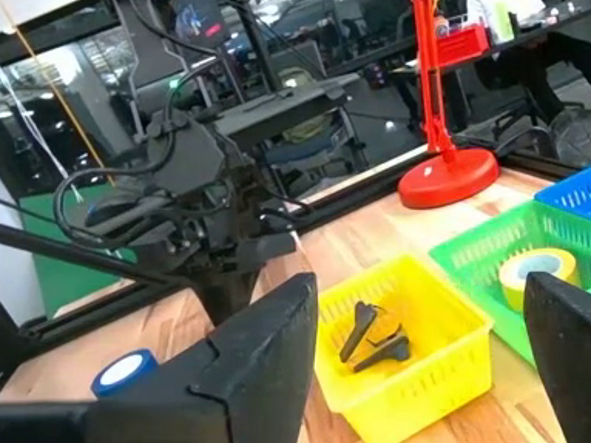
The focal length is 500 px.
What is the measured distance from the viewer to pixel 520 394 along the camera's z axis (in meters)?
0.309

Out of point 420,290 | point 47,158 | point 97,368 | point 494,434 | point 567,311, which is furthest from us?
point 47,158

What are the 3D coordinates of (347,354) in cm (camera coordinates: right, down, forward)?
(4.3, 10.6, 40.3)

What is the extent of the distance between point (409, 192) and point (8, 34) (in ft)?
11.954

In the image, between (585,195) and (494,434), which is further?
(585,195)

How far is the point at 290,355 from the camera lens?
0.085 metres

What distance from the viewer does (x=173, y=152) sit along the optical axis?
1.464ft

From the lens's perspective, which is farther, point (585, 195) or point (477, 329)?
point (585, 195)

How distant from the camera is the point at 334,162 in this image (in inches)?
138.26

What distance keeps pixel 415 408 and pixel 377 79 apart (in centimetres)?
324.0

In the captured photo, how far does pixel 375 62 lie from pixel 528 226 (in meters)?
3.091

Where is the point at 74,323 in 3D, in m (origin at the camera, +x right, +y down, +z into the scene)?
(-0.309, 0.145, 0.779)

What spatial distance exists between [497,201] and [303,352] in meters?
0.561

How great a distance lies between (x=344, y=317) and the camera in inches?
16.94

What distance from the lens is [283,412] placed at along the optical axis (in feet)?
0.270

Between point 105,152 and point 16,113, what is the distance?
1.917 feet

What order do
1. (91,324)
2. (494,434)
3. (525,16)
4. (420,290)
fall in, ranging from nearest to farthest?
(494,434) → (420,290) → (91,324) → (525,16)

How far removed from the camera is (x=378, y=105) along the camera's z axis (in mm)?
3373

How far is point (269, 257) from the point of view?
0.495 meters

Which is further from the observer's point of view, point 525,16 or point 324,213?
point 525,16

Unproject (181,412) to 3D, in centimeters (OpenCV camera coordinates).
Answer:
(-1.1, 1.9, 5.1)

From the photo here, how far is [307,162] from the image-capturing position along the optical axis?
3.394m

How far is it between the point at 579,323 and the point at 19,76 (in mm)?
4063
